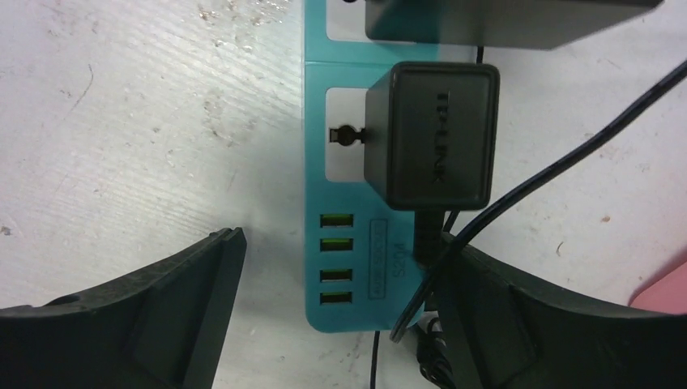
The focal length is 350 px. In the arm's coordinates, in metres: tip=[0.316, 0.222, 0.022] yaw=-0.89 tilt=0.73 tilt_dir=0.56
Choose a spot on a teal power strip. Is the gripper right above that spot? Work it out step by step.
Teal power strip: at (364, 273)
Going straight down, the gripper lands at: (333, 237)
Offset right in the picture ≈ 0.010 m
Offset up in the picture ≈ -0.011 m
Picture right, in the arm's axes = (cos(yaw), sin(yaw)) = (cos(-0.89), sin(-0.89)) = (0.629, -0.777)
Picture up, in the arm's axes = (-sin(yaw), cos(yaw)) = (0.777, 0.629)
Move = offset right · picture right + offset up · picture up = 0.010 · (0.629, -0.777) + (-0.011) · (0.777, 0.629) = (-0.002, -0.015) m
New position = tip + move = (0.316, 0.222) + (-0.002, -0.015) = (0.314, 0.207) m
Length of the move = √((-0.002)² + (-0.015)²) = 0.015 m
Lined up (within 0.02 m)? 0.015 < 0.02, so yes
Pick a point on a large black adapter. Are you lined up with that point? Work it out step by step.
Large black adapter: at (433, 99)
Going straight down, the gripper lands at: (333, 237)
Offset right in the picture ≈ 0.016 m
Offset up in the picture ≈ 0.050 m
Picture right, in the arm's axes = (cos(yaw), sin(yaw)) = (cos(-0.89), sin(-0.89)) = (0.629, -0.777)
Picture up, in the arm's axes = (-sin(yaw), cos(yaw)) = (0.777, 0.629)
Move = offset right · picture right + offset up · picture up = 0.016 · (0.629, -0.777) + 0.050 · (0.777, 0.629) = (0.049, 0.019) m
New position = tip + move = (0.316, 0.222) + (0.049, 0.019) = (0.365, 0.241) m
Length of the move = √(0.049² + 0.019²) = 0.053 m
Lined up (within 0.02 m)? 0.053 ≥ 0.02, so no
